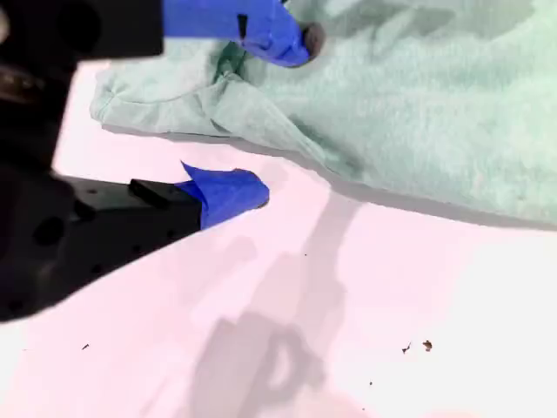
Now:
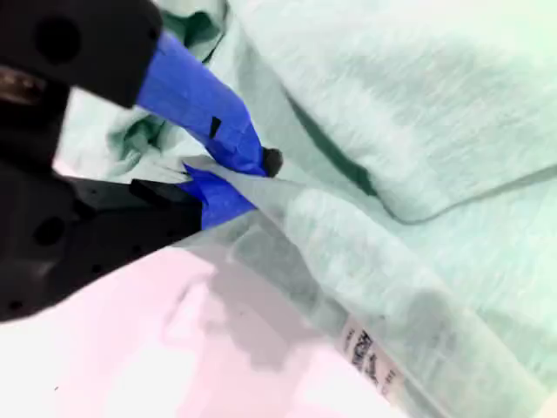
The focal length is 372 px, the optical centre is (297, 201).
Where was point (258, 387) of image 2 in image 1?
[314, 345]
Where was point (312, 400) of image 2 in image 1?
[374, 352]
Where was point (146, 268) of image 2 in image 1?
[197, 238]
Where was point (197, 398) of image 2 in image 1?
[240, 364]
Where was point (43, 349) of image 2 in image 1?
[53, 331]
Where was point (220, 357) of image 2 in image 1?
[272, 318]
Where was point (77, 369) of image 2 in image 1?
[93, 349]
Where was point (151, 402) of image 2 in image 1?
[183, 375]
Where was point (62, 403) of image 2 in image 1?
[65, 390]
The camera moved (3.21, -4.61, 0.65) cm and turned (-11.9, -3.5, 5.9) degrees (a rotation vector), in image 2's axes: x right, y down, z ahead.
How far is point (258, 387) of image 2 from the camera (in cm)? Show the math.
In image 1: (314, 345)
Lens distortion: too large to triangulate
Estimated depth ≈ 13.4 cm
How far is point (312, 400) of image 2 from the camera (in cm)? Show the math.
In image 1: (374, 352)
Lens distortion: too large to triangulate
Estimated depth ≈ 12.3 cm
